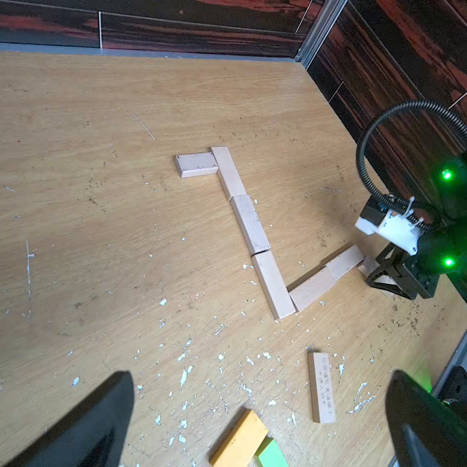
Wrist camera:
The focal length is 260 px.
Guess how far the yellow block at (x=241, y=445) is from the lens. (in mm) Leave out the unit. 270
